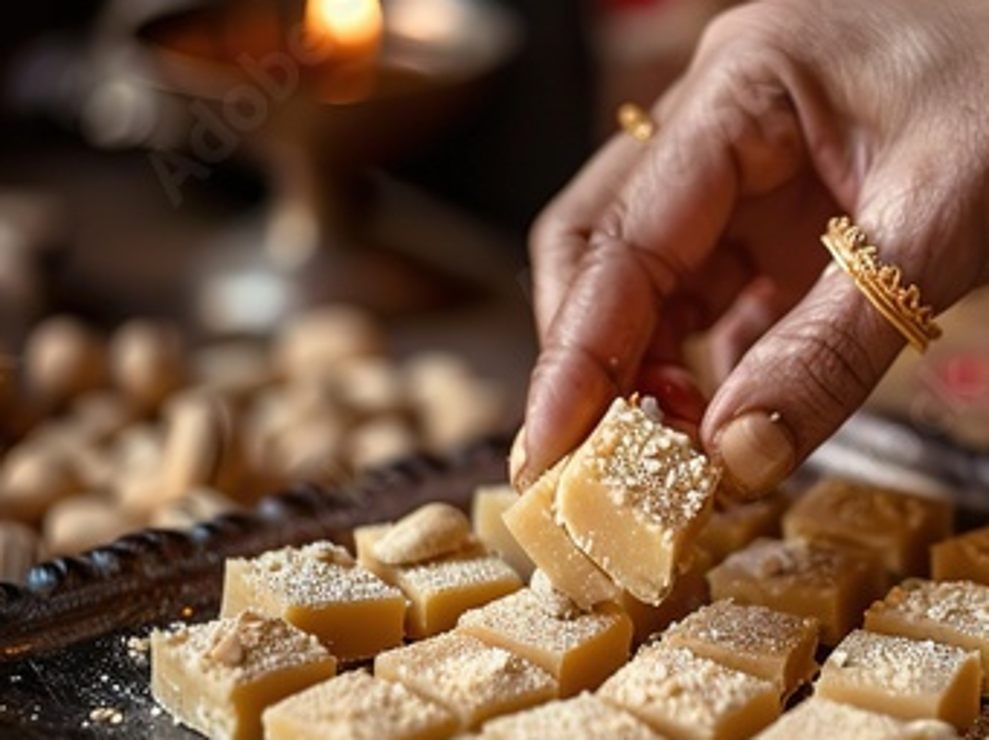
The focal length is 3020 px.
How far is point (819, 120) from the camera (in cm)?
45.4
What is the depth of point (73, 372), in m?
0.591
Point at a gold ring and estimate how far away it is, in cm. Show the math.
Location: (880, 282)
Opposite edges: (828, 224), (929, 340)
Size in pixels = √((929 − 828)² + (340 − 224)²) = 154 px
Actual size ≈ 2.2 cm
Depth = focal length × actual size ÷ size in pixels = 3020 × 2.2 ÷ 154 = 43.1 cm
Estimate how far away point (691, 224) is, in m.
0.460
